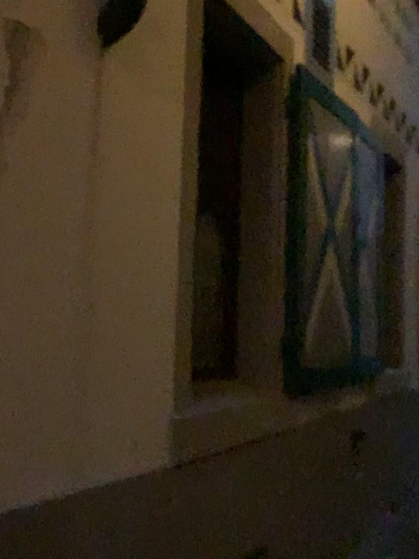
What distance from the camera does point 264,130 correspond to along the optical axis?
3.90m

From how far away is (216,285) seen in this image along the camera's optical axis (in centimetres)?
398

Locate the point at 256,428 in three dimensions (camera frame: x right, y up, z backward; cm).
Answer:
(19, -60, -346)

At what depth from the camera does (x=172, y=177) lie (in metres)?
2.76

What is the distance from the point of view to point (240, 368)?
3844mm

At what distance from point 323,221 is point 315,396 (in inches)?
33.9

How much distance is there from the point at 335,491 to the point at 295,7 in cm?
252

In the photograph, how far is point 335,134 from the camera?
4.40 meters

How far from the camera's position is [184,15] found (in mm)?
2847

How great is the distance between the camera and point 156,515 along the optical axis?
2.67 meters

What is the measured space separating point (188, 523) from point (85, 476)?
27.3 inches

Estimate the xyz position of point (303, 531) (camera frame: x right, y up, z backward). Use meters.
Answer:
(0.44, -1.19, -4.10)

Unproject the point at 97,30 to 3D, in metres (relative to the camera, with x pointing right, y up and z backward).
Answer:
(-0.30, 0.67, -2.29)

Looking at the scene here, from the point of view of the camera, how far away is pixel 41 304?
83.0 inches

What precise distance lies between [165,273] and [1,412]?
0.90 m

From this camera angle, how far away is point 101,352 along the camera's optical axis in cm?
240
